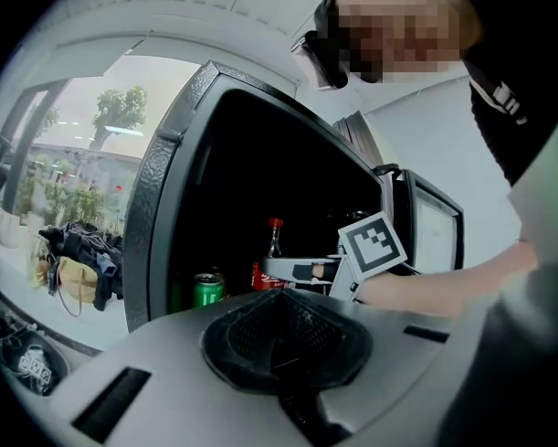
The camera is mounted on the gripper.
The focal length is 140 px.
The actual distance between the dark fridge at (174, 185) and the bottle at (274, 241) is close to 18.5 cm.
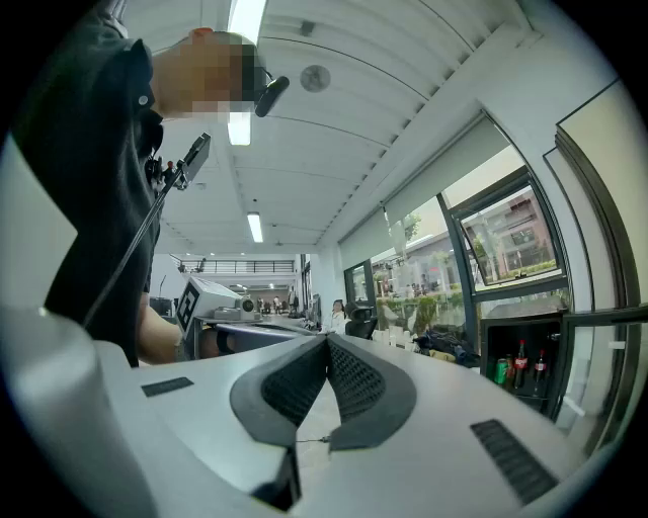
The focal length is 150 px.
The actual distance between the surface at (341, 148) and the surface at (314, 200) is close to 106.2 cm.
